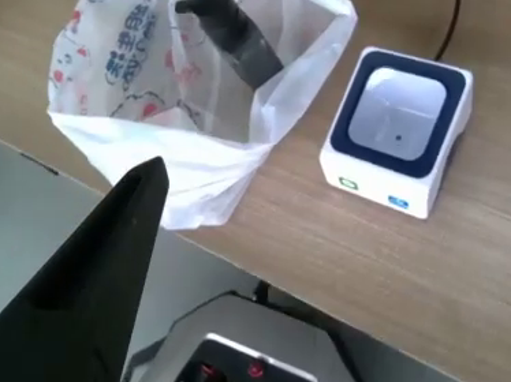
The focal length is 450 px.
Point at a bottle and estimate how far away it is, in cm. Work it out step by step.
Location: (234, 34)
Endpoints: (218, 47), (248, 17)
Apparent size = sqrt((248 - 218)^2 + (47 - 17)^2) = 42 px
True size: about 3.4 cm
Depth = focal length * true size / apparent size = 450 * 3.4 / 42 = 36.4 cm
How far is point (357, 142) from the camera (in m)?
0.356
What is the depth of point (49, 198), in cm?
144.1
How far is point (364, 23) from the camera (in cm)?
46.1
